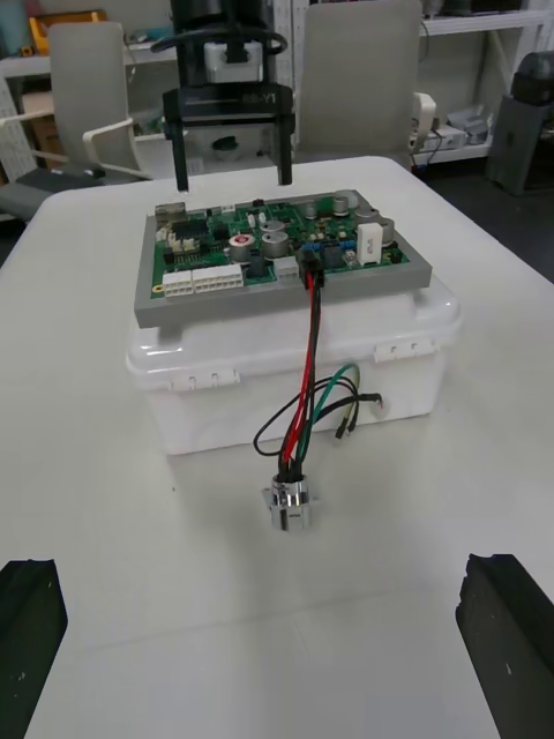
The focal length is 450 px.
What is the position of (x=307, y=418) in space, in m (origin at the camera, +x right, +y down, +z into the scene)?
(0.023, 0.034, 0.300)

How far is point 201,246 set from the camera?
1.135ft

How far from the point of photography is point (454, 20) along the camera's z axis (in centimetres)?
238.1

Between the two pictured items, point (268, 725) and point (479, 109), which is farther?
point (479, 109)

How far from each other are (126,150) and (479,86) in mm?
2520

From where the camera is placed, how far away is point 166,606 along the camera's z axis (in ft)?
0.95

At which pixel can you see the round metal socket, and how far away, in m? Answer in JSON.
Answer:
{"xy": [290, 505], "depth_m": 0.312}

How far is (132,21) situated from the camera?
2.39 metres

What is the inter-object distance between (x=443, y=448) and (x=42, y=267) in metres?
0.63

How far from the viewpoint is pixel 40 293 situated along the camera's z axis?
62.4 centimetres

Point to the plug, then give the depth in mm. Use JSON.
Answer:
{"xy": [313, 268], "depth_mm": 294}

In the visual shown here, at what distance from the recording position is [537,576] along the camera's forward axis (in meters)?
0.29

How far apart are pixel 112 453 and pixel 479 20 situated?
304.4 centimetres

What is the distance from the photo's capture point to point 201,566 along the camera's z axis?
308mm

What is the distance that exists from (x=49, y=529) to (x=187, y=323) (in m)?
0.19

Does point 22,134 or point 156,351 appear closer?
point 156,351

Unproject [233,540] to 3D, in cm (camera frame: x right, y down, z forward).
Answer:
(-2.8, 12.3, 32.1)

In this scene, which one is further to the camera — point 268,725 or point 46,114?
point 46,114

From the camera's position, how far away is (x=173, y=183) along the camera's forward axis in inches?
38.96
